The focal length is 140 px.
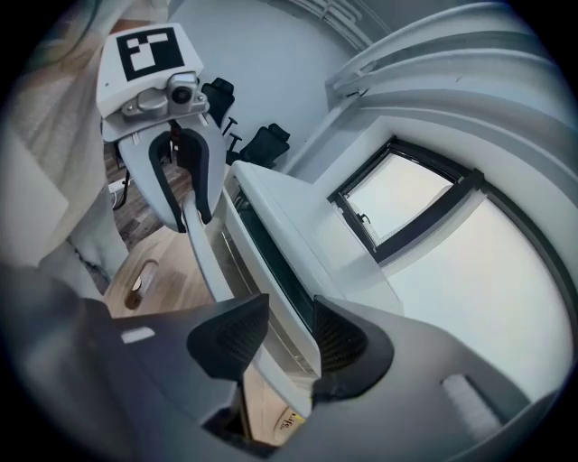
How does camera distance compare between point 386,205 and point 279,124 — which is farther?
point 279,124

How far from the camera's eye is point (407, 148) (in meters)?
0.851

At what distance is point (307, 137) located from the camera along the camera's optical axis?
1.837 metres

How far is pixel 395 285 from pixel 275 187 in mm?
898

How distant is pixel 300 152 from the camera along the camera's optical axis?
176.5 centimetres

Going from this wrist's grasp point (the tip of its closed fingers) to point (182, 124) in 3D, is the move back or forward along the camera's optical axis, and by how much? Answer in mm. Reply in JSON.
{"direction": "back", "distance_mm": 21}

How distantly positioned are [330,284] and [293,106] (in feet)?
7.664

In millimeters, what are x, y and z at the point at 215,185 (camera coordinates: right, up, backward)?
(-74, 43, -120)

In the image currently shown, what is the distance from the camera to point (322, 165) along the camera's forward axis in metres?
1.429

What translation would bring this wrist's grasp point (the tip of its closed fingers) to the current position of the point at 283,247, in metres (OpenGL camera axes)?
(-0.002, 0.033, -0.036)

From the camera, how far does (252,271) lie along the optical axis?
0.130 metres

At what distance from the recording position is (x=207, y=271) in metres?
0.103

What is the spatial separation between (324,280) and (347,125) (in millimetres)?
1987

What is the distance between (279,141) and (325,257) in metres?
2.073

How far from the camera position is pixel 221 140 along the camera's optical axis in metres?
0.119

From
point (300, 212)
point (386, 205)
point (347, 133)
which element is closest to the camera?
point (300, 212)

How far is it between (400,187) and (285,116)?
1.809 meters

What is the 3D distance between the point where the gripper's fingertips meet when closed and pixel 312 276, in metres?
0.035

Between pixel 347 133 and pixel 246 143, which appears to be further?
pixel 246 143

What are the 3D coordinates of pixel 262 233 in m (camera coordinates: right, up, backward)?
(-0.052, -0.007, -0.241)

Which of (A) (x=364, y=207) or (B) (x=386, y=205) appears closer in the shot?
(B) (x=386, y=205)

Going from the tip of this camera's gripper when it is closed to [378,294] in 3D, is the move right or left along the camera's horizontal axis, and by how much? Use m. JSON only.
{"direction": "right", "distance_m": 0.150}

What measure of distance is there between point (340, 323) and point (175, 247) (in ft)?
1.245

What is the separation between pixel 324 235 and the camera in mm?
197

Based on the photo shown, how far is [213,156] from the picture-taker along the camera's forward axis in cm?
11.4

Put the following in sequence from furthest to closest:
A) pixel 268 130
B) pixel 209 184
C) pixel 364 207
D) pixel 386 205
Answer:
pixel 268 130
pixel 364 207
pixel 386 205
pixel 209 184

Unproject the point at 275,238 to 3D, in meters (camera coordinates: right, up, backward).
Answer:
(-0.018, -0.010, -0.148)
